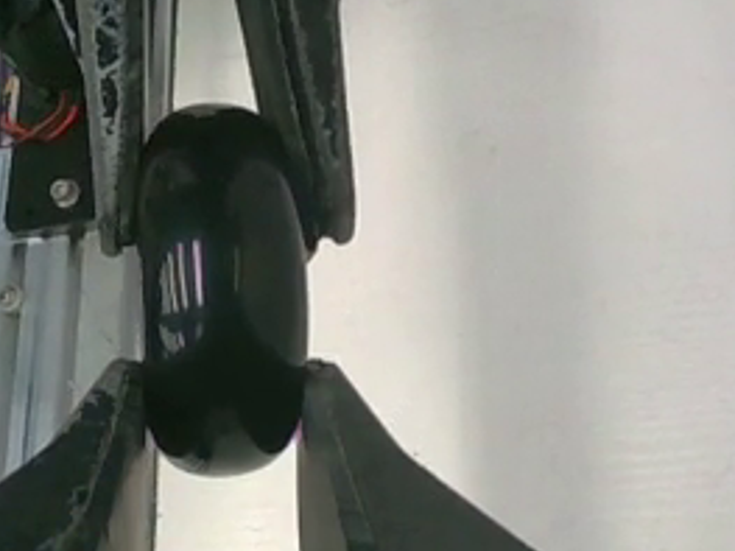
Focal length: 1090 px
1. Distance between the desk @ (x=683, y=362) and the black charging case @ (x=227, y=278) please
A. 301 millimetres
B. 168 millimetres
A.
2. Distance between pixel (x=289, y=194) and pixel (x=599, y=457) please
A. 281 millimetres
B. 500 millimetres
A.
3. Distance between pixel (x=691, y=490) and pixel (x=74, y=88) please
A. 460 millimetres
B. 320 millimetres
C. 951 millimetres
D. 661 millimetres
B.
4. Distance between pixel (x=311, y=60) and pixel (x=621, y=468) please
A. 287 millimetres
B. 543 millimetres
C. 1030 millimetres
A.
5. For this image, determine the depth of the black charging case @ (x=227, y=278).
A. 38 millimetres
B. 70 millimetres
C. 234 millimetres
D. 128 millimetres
D.
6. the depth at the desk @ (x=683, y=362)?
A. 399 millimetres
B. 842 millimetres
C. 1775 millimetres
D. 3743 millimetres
A.
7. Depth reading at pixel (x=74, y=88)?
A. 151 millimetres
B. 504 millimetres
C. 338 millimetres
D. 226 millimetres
B.
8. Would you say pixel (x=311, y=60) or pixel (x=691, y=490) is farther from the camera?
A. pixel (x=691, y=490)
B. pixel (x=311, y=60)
A.
